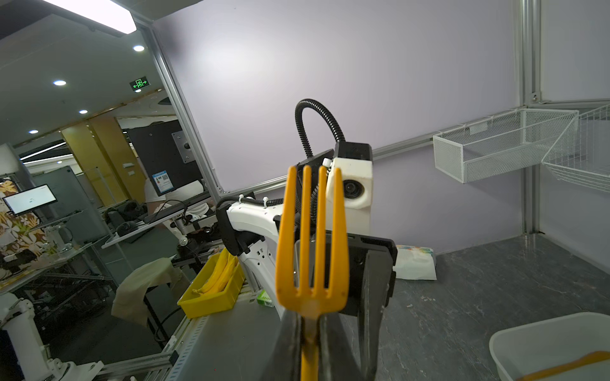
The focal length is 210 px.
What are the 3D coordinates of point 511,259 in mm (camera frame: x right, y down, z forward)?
(611, 215, 644)

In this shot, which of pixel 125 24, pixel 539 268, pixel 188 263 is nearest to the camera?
pixel 125 24

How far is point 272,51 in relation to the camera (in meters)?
0.646

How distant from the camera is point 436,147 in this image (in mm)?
660

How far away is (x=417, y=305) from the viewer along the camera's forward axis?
0.603m

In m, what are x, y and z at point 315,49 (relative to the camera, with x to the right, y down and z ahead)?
(0.019, -0.374, 0.638)

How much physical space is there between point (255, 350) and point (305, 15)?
0.924 m

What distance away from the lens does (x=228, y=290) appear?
80.3 centimetres

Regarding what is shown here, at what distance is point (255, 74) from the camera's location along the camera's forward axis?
0.665 meters

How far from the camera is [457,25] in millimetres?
604

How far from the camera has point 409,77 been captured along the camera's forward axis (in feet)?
2.115

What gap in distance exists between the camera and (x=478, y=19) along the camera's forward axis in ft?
1.962

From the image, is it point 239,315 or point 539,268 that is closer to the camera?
point 539,268

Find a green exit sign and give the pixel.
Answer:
(140, 84)

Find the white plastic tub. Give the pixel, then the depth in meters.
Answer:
[544, 332], 0.422 meters

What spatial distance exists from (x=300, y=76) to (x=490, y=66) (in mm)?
558

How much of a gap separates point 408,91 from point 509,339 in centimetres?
61.0

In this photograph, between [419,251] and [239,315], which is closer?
[419,251]

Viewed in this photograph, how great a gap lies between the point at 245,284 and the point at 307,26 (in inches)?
36.49
